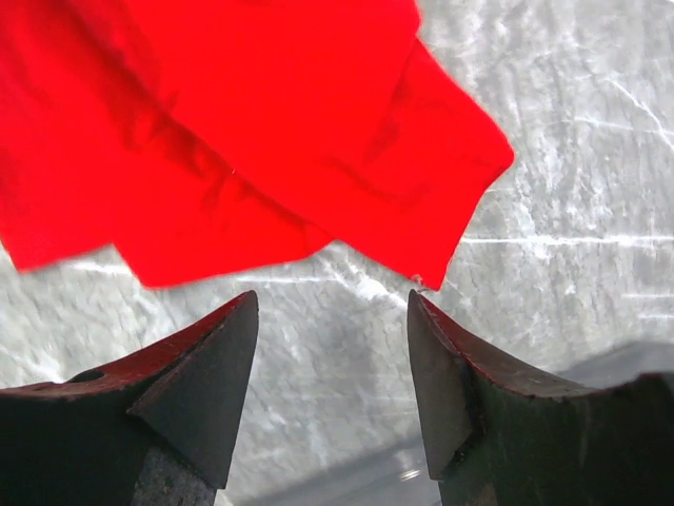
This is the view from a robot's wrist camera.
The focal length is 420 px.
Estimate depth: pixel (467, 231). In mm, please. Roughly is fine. 257 millimeters
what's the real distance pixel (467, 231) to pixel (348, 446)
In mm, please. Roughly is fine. 166 millimeters
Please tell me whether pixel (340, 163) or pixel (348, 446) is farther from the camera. pixel (348, 446)
